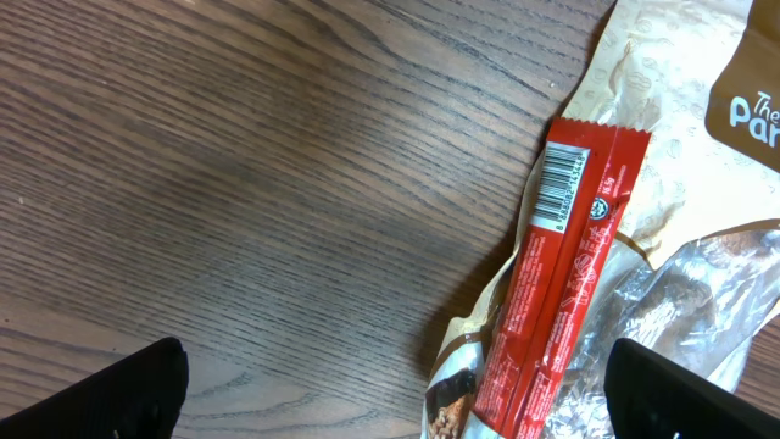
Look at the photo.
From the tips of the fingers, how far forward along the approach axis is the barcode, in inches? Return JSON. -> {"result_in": 2.9}
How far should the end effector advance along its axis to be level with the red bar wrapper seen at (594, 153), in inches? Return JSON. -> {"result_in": 2.7}
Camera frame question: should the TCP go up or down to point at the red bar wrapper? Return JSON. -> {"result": "up"}
